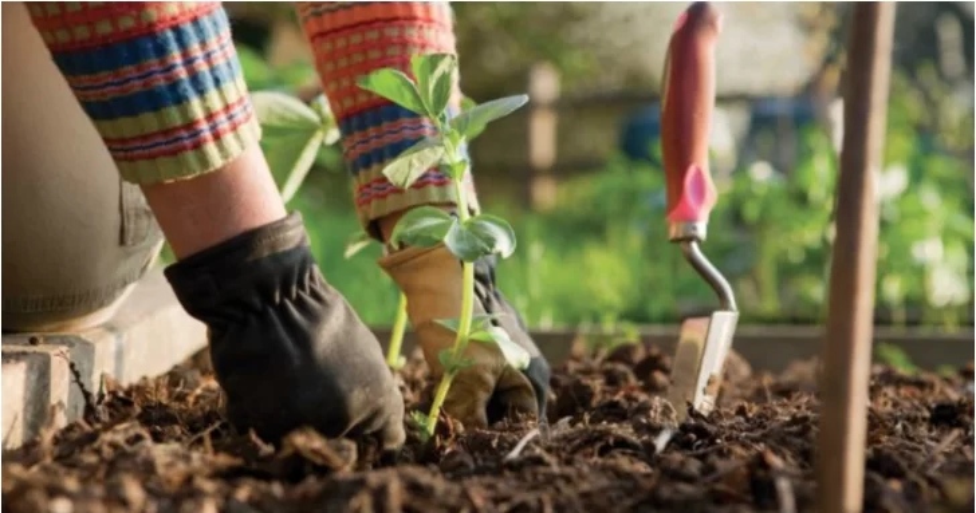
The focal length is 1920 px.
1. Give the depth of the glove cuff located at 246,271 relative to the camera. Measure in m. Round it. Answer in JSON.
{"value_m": 1.2}
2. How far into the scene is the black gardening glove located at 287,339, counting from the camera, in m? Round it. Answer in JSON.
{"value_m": 1.2}
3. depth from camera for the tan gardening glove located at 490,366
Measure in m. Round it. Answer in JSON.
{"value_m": 1.3}
